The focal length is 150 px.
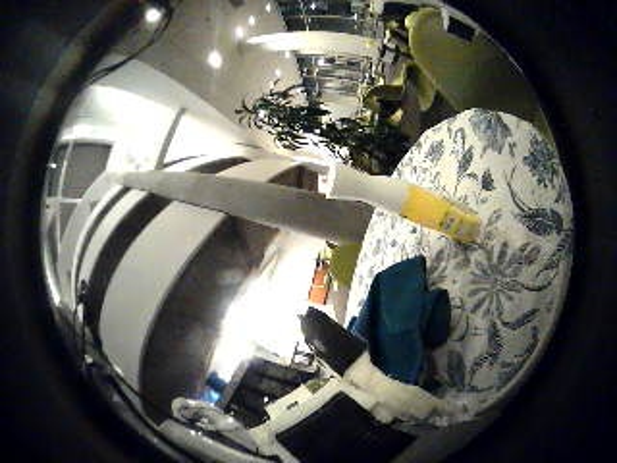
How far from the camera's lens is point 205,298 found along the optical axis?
186.5 cm

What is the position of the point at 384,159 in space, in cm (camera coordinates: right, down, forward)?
(91.1, -80.7, 150.0)

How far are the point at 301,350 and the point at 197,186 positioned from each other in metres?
5.004

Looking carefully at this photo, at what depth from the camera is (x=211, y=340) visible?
212.6 cm

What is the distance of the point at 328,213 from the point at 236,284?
7.771ft

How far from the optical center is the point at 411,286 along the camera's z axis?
0.639 ft

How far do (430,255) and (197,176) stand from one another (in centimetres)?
298.0

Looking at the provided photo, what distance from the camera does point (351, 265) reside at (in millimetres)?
1448

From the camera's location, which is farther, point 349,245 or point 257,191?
point 257,191

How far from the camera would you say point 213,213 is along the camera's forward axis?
2.051 m

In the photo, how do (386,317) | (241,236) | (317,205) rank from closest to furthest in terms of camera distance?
(386,317), (317,205), (241,236)

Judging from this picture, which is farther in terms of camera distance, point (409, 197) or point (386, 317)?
point (386, 317)

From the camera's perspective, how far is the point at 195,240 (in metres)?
1.641

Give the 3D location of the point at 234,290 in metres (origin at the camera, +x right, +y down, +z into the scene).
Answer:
(-1.506, 1.294, 2.709)

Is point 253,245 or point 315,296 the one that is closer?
point 253,245

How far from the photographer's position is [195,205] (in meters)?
2.127

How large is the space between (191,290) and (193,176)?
1877 millimetres

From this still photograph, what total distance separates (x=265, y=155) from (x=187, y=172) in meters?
3.679

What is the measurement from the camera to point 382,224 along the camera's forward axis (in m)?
0.583

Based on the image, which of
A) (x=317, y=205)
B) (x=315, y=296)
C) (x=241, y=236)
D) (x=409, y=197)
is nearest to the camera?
(x=409, y=197)

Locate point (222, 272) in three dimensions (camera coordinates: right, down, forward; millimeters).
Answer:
(-1421, 761, 2207)

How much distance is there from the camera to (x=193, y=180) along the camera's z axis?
2.077 meters

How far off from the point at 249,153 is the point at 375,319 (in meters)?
6.433
